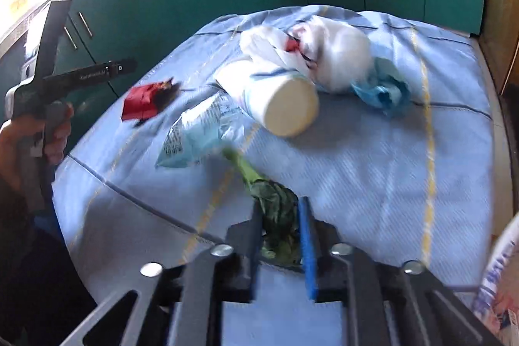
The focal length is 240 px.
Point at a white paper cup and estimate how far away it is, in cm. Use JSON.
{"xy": [278, 97], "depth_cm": 17.6}
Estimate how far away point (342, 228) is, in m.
0.145
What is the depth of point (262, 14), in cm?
39.9
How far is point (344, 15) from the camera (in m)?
0.356
